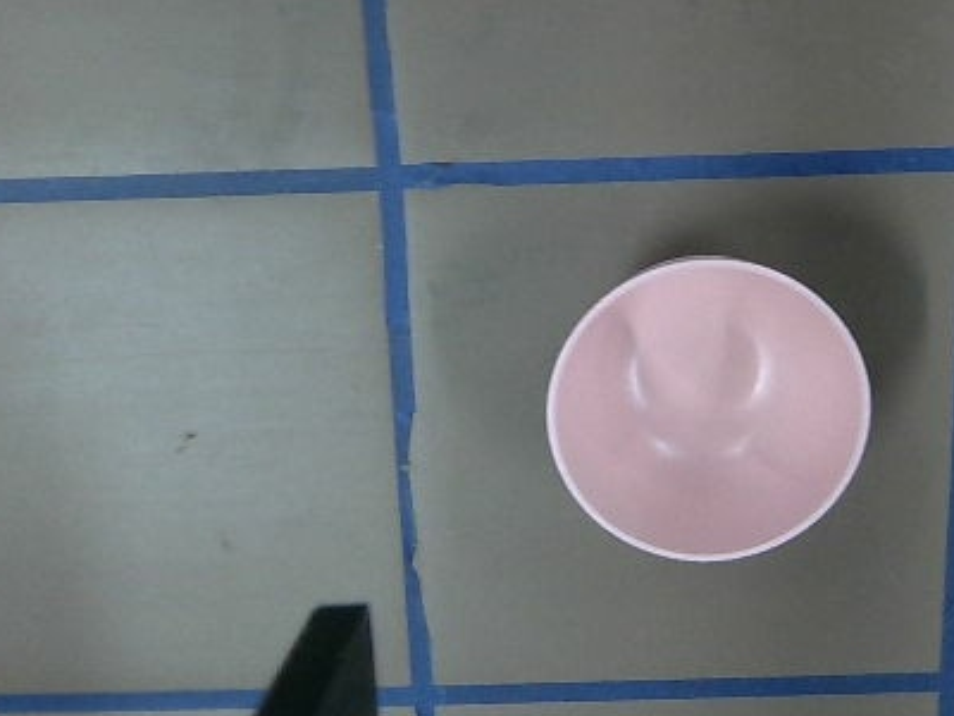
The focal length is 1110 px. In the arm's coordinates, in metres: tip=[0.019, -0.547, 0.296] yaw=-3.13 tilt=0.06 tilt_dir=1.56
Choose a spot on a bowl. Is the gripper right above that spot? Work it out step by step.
Bowl: at (707, 406)
Going straight down, the gripper lands at: (661, 277)
Gap right in the picture ≈ 0.019 m
Gap up in the picture ≈ -0.067 m
Picture right, in the arm's axes = (cos(yaw), sin(yaw)) = (cos(-3.13), sin(-3.13)) = (-1.000, -0.012)
Picture up, in the arm's axes = (-sin(yaw), cos(yaw)) = (0.012, -1.000)
Move = gap right · picture right + gap up · picture up = 0.019 · (-1.000, -0.012) + (-0.067) · (0.012, -1.000) = (-0.020, 0.067) m
Target = tip + move = (0.019, -0.547) + (-0.020, 0.067) = (-0.001, -0.480) m
Length of the move = √((-0.020)² + 0.067²) = 0.070 m
Lined up (within 0.02 m)? 0.070 ≥ 0.02, so no
